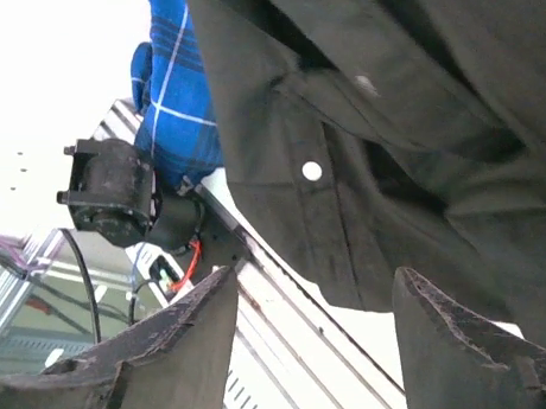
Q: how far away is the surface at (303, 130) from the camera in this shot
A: The surface at (303, 130) sits 290 millimeters from the camera.
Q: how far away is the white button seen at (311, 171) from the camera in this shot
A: The white button seen at (311, 171) sits 306 millimeters from the camera.
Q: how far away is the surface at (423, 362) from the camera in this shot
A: The surface at (423, 362) sits 103 millimeters from the camera.
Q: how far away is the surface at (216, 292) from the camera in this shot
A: The surface at (216, 292) sits 119 millimeters from the camera.
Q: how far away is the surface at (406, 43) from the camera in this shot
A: The surface at (406, 43) sits 168 millimeters from the camera.
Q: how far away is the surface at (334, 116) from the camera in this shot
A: The surface at (334, 116) sits 258 millimeters from the camera.
